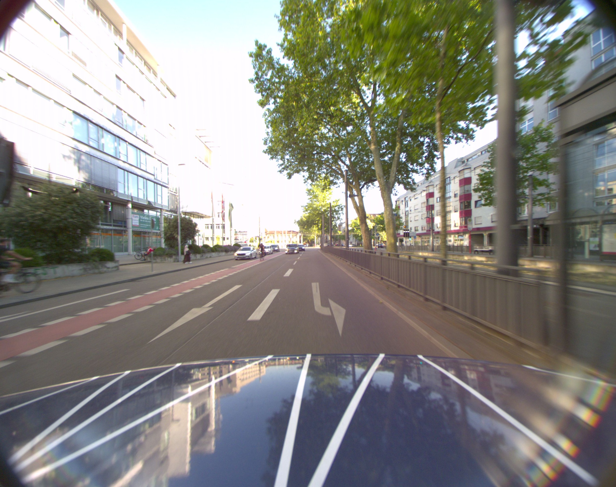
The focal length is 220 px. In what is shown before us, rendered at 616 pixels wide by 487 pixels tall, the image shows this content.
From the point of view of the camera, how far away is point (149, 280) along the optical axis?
11.5 metres

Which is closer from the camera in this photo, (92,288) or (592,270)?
(92,288)

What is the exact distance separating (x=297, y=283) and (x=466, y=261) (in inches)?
581

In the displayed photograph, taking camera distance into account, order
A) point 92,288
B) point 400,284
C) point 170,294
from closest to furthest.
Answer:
1. point 400,284
2. point 170,294
3. point 92,288

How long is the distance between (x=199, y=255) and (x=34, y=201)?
1311 centimetres

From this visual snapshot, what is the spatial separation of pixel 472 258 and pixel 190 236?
2571 cm

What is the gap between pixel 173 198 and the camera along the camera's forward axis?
34.4 meters

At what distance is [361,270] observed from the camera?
10145mm

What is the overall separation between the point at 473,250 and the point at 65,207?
104 ft

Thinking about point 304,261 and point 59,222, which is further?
point 304,261

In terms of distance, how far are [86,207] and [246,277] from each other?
8.80 m

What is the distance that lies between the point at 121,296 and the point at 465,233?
152 ft

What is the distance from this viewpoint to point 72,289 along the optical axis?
8.74 metres

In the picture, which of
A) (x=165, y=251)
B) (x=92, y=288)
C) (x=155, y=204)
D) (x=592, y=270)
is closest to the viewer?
(x=92, y=288)

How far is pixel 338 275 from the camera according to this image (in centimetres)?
1074

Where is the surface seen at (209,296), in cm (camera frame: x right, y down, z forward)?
(-337, 172, 732)

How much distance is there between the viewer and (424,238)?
171 feet

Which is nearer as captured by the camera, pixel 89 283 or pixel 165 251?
pixel 89 283

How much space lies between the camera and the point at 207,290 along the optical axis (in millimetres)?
8423

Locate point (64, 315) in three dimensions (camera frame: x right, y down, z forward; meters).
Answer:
(-6.58, 1.86, 5.81)

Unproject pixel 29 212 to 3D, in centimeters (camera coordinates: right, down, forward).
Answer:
(-1224, -146, 948)

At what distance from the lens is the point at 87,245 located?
11.1m

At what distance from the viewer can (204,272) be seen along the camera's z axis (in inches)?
546
